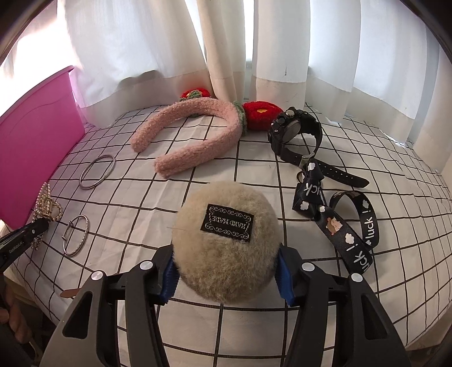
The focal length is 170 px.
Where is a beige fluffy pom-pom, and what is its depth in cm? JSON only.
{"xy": [226, 237], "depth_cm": 8.1}
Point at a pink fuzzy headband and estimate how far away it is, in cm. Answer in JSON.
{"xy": [198, 135], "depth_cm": 23.6}
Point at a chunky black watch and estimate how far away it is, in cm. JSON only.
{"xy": [294, 131], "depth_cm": 19.7}
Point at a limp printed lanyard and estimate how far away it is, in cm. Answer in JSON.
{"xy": [339, 223], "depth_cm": 11.9}
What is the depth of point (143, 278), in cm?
6.6
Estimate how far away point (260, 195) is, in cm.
10.2
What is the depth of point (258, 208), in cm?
9.3
